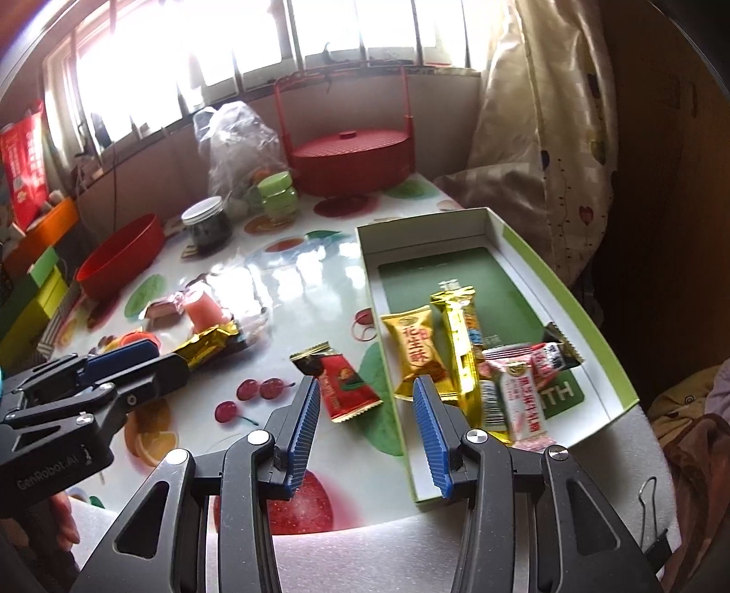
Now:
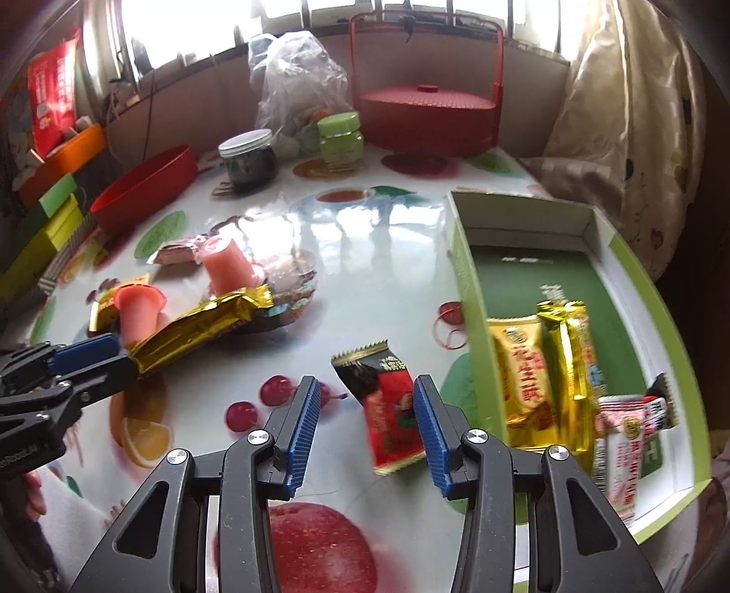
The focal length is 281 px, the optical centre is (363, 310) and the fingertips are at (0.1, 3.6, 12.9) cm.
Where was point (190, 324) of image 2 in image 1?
[182, 353]
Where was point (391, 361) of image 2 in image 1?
[331, 351]
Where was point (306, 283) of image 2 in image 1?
[261, 315]
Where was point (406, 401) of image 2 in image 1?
[344, 373]
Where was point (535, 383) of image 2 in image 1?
[422, 349]
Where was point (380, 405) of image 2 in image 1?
[327, 378]
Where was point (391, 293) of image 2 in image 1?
[323, 311]
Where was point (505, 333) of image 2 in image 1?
[399, 321]
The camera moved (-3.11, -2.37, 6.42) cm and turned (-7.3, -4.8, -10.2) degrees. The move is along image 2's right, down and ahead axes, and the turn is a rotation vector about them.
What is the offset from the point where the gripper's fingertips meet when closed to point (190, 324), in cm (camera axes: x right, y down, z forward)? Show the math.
Match in image 1: (182, 353)
Lens distortion: noticeable, but triangulation still works here
With the camera's turn undone = (182, 353) rotated by (7.3, 4.8, 10.2) degrees = (213, 287)
Disparity in y = 287 - 324 = -37 px
Pixels from centre = 287 - 310 = -23 px
Depth = (focal length × move down - pixels from centre × move ahead) / disparity = (281 × (-2.37) - (-23) × 6.42) / (-37) = (-665.97 - (-147.66)) / (-37) = -518.31 / (-37) = 14.0 cm
Right of the camera ≈ -10.1 cm
Down from the camera ≈ 0.8 cm
From the fingertips = (right, down, depth) - fingertips = (-10.1, 0.8, 14.0) - (0.1, 3.6, 12.9) = (-10.2, -2.8, 1.1) cm
Is that point where the fingertips would close? no
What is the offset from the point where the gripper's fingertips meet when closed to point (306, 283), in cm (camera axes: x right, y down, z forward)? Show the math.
Match in image 1: (261, 315)
Lens distortion: small
With the camera's turn undone = (261, 315) rotated by (7.3, 4.8, 10.2) degrees = (290, 264)
Disparity in y = 264 - 283 = -19 px
Pixels from centre = 264 - 310 = -46 px
Depth = (focal length × move down - pixels from centre × move ahead) / disparity = (281 × (-2.37) - (-46) × 6.42) / (-19) = (-665.97 - (-295.32)) / (-19) = -370.65 / (-19) = 19.5 cm
Right of the camera = (x - centre x) × depth / focal length = (306 - 363) × 19.5 / 281 = -4.0 cm
Down from the camera = (y - centre y) × depth / focal length = (283 - 310) × 19.5 / 281 = -1.9 cm
From the fingertips = (right, down, depth) - fingertips = (-4.0, -1.9, 19.5) - (0.1, 3.6, 12.9) = (-4.1, -5.5, 6.6) cm
Is that point where the fingertips would close? no
